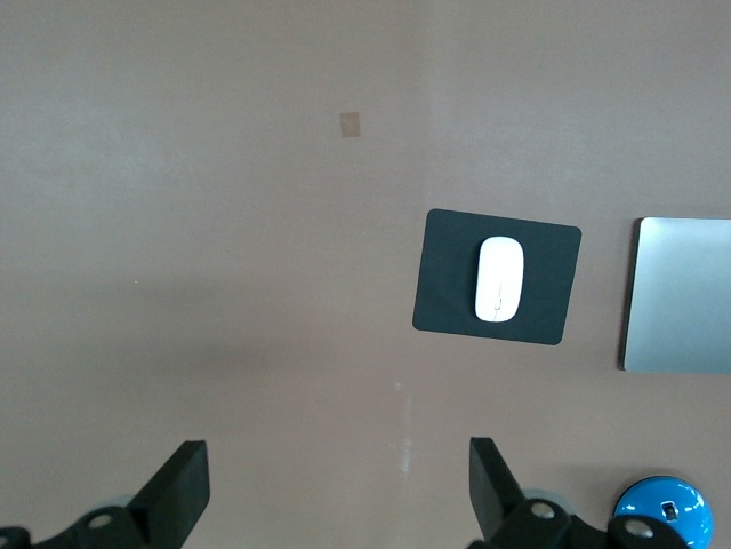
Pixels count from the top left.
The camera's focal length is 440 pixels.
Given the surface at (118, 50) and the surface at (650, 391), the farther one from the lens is the surface at (650, 391).
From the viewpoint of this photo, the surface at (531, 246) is 583 mm away.
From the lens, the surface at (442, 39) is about 537 mm away.
